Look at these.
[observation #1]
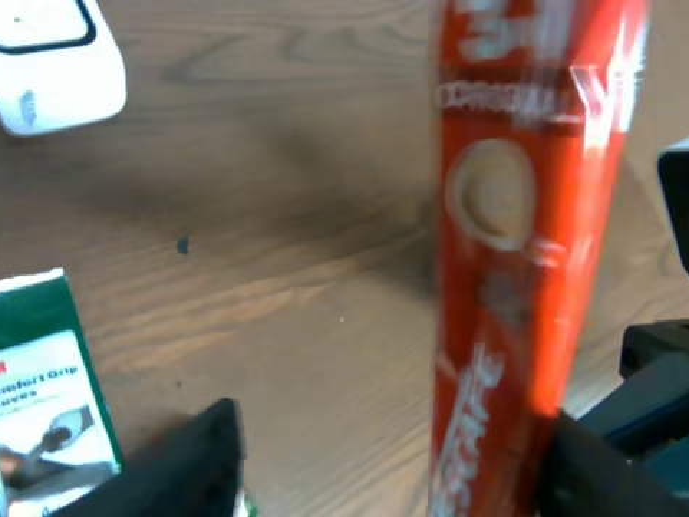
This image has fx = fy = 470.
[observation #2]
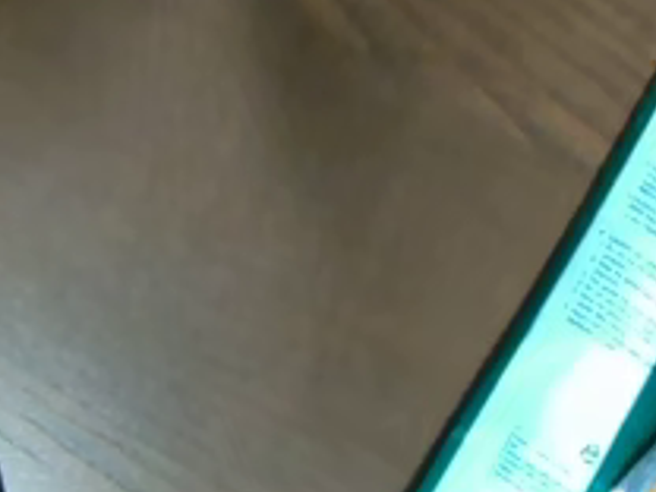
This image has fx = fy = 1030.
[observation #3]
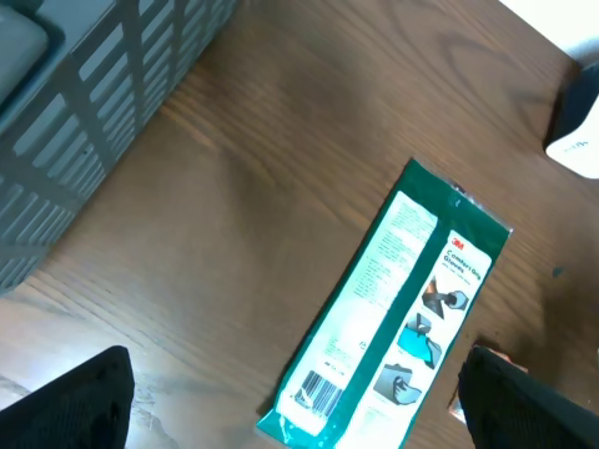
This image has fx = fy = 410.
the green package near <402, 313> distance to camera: 15in
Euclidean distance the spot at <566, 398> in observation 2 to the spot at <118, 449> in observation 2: 6in
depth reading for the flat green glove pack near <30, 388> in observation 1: 12in
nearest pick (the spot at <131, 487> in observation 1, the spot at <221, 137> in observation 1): the spot at <131, 487> in observation 1
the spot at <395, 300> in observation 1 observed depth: 19in
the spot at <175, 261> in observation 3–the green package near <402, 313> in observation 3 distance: 9in
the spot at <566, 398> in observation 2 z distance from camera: 15in
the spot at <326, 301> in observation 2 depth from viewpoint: 15in
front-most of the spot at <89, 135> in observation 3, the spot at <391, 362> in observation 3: the spot at <89, 135> in observation 3
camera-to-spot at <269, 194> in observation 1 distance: 18in
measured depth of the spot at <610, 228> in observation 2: 15in
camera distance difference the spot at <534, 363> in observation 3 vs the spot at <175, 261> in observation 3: 4in
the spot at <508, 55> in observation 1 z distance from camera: 2in
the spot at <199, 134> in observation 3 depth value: 15in
